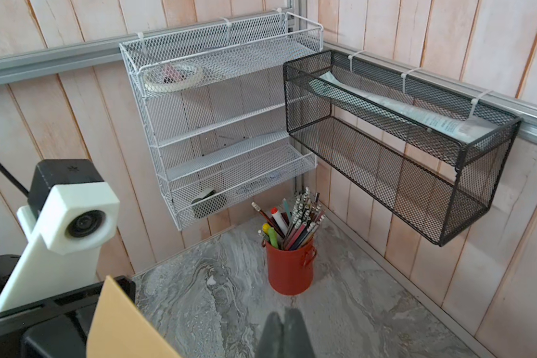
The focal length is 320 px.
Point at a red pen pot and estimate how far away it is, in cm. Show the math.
Position in the image: (290, 269)
Endpoints: (267, 269), (312, 265)
Apparent span = √((312 - 267)² + (269 - 265)²) = 45 px
Actual span ≈ 8.6 cm
Depth = focal length × actual span / apparent span = 320 × 8.6 / 45 = 61.2 cm
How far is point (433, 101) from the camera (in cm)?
45.4
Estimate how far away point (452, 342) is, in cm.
53.9
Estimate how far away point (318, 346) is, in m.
0.55
